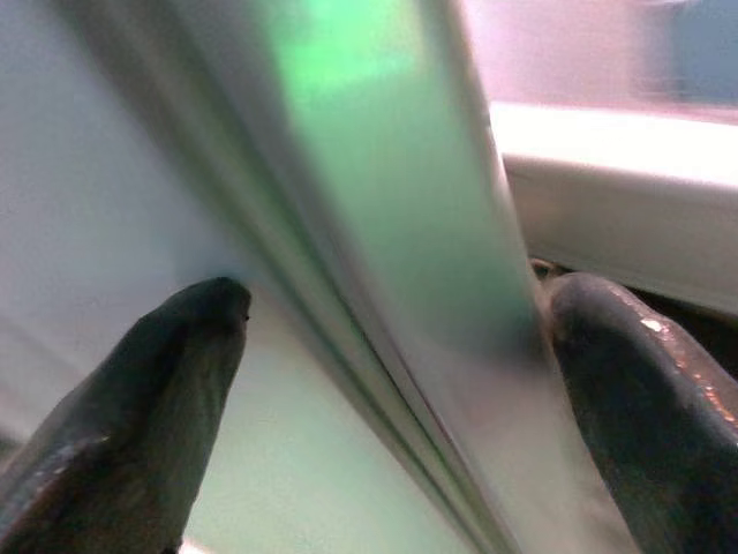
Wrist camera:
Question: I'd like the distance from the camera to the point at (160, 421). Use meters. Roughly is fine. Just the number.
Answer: 0.06

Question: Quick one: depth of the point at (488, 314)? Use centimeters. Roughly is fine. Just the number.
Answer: 9

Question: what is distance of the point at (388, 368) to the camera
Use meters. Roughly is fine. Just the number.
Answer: 0.10

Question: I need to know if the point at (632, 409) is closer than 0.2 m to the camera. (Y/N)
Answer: Y

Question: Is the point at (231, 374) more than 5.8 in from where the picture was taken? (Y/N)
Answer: N

